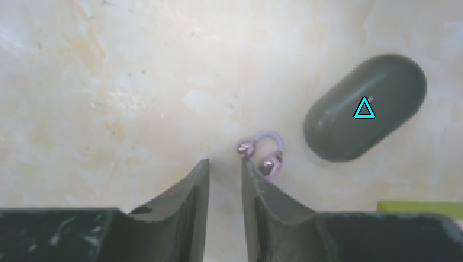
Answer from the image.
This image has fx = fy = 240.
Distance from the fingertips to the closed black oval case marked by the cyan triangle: 8.4 cm.
